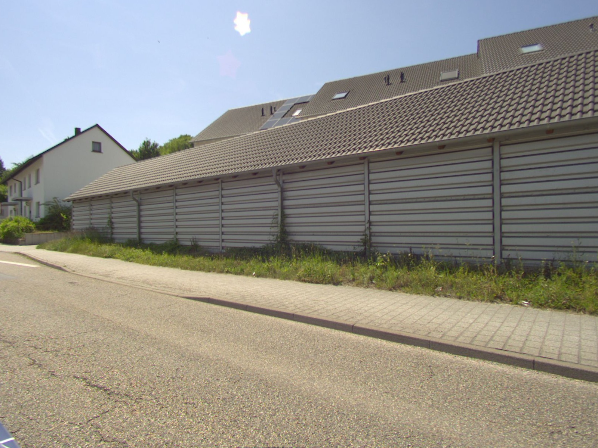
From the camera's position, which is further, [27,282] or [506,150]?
[27,282]

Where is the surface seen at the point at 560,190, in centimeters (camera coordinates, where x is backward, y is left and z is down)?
(-703, -465, -58)

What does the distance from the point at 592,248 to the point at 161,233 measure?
13.4 meters

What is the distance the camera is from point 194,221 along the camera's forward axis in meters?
13.6

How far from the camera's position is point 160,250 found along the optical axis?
14.3 metres

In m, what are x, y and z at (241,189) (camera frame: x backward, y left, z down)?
(-11.92, 1.86, -1.08)

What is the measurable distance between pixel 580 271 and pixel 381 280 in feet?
10.5

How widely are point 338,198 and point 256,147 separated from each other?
4908 mm

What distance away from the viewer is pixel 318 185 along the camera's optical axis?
10.2 m

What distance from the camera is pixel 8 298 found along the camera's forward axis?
7353 millimetres

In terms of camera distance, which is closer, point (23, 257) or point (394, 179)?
point (394, 179)

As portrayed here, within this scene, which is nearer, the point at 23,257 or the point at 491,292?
the point at 491,292

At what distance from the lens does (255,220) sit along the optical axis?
455 inches

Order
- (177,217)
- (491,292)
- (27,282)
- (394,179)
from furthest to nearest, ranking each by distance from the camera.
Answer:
1. (177,217)
2. (27,282)
3. (394,179)
4. (491,292)

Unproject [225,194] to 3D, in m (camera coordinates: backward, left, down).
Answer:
(-12.43, 2.48, -0.97)

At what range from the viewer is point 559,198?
22.9ft

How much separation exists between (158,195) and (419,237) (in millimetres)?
10684

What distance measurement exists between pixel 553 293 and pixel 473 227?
207 centimetres

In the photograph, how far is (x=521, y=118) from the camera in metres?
7.23

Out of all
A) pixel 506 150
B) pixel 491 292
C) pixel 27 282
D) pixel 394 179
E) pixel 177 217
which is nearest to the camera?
pixel 491 292

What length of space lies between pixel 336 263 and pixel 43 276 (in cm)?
875

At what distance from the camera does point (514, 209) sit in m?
7.43

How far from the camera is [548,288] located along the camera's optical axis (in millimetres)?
6208
